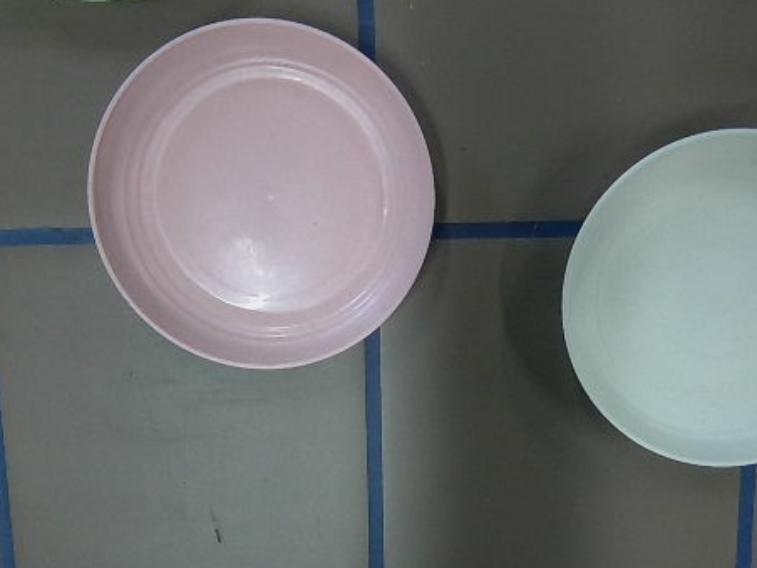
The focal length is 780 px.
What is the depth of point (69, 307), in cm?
48.7
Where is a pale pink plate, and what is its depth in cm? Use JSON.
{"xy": [263, 191], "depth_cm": 47.3}
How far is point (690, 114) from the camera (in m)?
0.469
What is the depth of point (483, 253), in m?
0.483
